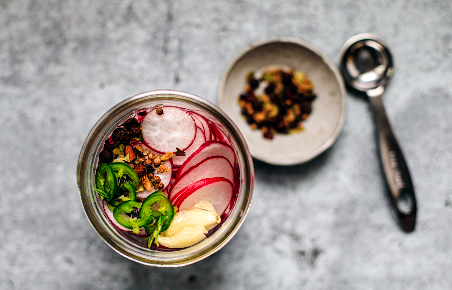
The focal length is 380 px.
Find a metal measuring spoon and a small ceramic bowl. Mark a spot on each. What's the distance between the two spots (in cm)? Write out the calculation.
Metal measuring spoon: pixel (373, 80), depth ≈ 26.6 cm
Small ceramic bowl: pixel (322, 105), depth ≈ 26.4 cm
Gap in the image plane ≈ 4.0 cm
Depth gap = 26.6 − 26.4 = 0.2 cm
Distance = √(gap in the image plane² + depth gap²) = √(4.0² + 0.2²) = 4.0 cm
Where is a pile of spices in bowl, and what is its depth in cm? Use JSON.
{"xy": [276, 100], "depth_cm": 26.8}
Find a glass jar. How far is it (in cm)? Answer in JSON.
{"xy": [134, 240], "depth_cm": 18.5}
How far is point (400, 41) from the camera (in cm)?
27.1
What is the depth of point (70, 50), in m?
0.26
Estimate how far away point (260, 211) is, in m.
0.26
